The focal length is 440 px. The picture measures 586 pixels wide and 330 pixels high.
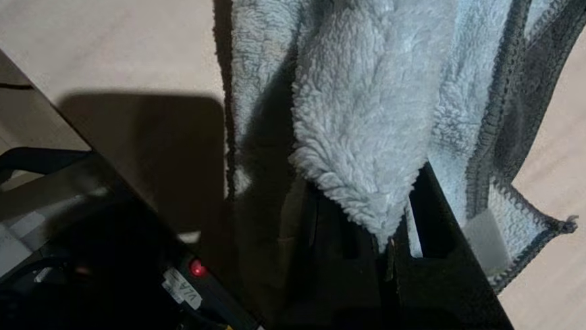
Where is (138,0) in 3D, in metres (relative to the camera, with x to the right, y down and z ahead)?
(-0.052, -0.056, 0.150)

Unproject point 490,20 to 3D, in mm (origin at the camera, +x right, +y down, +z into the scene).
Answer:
(58, -42, 120)

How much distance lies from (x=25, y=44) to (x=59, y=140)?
952 millimetres

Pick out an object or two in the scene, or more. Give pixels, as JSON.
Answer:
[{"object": "fluffy light-blue cloth", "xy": [370, 47]}]

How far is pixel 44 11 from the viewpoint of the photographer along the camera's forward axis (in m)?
0.15

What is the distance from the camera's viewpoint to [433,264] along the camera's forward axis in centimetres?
8.0

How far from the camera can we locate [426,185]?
0.315ft

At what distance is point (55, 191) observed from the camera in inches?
28.18

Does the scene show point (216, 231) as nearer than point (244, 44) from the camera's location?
No

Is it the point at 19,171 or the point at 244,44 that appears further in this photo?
the point at 19,171

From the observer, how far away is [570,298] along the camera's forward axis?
184 millimetres

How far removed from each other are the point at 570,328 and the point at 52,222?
0.73 metres

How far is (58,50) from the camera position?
14.7cm

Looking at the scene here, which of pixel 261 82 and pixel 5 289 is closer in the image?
pixel 261 82

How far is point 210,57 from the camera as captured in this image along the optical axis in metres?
0.15

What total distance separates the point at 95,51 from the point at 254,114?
6.5cm

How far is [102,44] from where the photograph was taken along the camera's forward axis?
5.88 inches
